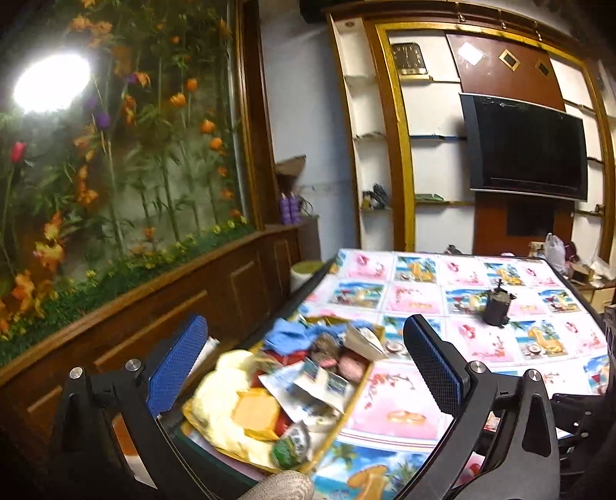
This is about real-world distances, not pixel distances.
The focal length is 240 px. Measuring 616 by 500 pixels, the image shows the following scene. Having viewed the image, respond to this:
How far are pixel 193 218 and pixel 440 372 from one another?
124.7 cm

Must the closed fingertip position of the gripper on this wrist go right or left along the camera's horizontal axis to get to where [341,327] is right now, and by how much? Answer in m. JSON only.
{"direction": "right", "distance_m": 0.058}

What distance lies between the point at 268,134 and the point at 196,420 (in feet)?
5.54

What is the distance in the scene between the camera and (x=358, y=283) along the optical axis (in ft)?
2.08

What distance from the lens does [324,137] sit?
1.73 meters

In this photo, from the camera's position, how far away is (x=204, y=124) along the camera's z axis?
1.09 m

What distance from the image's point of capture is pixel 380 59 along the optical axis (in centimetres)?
121.7

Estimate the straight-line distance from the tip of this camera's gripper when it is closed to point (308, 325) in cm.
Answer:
31.3

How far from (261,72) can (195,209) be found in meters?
1.17

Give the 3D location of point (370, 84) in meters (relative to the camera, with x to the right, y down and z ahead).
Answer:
(0.485, -1.244, 1.398)

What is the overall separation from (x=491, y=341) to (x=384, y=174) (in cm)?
148.2

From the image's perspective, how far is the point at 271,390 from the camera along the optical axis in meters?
0.26

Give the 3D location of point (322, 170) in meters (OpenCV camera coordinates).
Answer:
(0.137, -0.654, 1.827)

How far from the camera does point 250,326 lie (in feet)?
4.66

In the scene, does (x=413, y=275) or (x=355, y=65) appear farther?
(x=355, y=65)

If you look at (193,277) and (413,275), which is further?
(193,277)

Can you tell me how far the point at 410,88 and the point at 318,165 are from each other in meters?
0.98

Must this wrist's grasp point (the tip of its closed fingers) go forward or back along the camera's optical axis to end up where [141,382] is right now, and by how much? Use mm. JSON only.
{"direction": "back", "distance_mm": 76}

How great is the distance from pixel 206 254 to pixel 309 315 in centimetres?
81.6

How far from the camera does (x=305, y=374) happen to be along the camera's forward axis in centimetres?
25.1

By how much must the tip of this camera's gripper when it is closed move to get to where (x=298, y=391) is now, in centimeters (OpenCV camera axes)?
(-0.8, 13.3, 11.9)

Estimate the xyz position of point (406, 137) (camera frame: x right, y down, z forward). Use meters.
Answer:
(0.700, -0.786, 1.398)

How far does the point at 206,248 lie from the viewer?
1.16 m

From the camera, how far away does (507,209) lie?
1.25 meters

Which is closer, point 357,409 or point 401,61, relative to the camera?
point 357,409

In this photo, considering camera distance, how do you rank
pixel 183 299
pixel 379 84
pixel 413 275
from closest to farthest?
pixel 413 275 < pixel 183 299 < pixel 379 84

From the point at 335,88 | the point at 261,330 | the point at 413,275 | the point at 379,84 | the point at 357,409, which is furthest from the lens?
the point at 335,88
